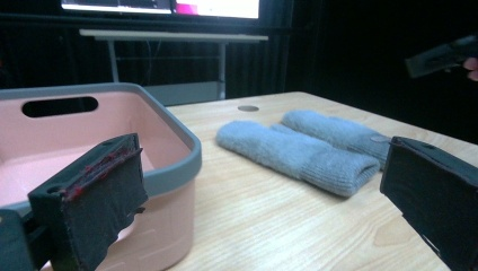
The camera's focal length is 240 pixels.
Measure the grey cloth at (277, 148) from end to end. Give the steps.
Physical size ≈ 21.0 cm
Edge pixels: (220, 129), (367, 180)
Size in the image = √((367 - 220)² + (180 - 129)²) = 156 px
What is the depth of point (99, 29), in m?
1.045
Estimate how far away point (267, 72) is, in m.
2.142
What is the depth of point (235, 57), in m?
1.920
